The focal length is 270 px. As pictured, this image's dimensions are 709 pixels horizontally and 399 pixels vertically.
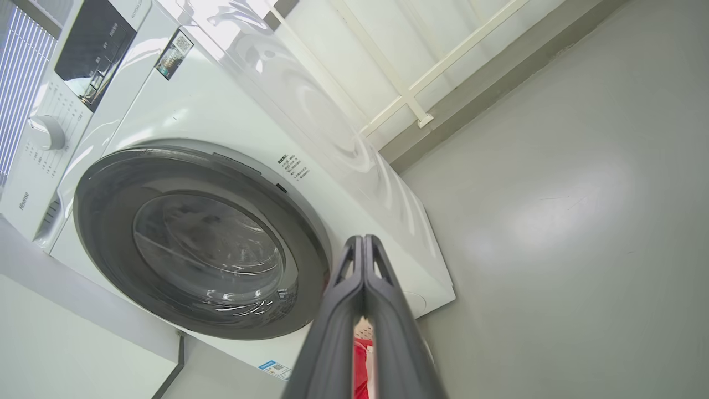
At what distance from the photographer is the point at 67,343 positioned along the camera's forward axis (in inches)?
44.38

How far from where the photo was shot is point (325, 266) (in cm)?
47.1

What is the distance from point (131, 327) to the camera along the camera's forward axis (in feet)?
4.330

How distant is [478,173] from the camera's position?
840 mm

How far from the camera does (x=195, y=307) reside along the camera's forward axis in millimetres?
588

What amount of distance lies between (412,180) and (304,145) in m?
0.765

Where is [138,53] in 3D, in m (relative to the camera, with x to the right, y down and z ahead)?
(-0.286, -0.194, 0.359)

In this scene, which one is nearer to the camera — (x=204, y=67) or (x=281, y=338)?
(x=204, y=67)

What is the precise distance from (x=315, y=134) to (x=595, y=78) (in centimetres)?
83.5

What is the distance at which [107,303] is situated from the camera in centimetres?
129.5

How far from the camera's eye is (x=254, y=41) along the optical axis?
0.516 meters

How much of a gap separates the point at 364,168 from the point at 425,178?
53.5cm

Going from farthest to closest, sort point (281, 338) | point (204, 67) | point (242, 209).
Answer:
point (281, 338) > point (242, 209) > point (204, 67)

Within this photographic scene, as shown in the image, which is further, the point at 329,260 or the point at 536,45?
the point at 536,45

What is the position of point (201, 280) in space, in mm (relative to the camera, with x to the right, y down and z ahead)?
(-334, 190, 607)

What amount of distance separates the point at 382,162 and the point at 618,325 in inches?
21.83

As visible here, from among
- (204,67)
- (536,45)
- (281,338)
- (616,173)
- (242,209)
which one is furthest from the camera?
(536,45)

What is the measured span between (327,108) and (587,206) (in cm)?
57.9

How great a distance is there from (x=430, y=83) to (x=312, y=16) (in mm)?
529

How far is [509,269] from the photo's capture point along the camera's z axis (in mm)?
548

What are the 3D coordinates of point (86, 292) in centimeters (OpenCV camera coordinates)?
(-120.8, 44.4, 119.7)

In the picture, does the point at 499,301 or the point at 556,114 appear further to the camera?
the point at 556,114

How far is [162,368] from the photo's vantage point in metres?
1.300
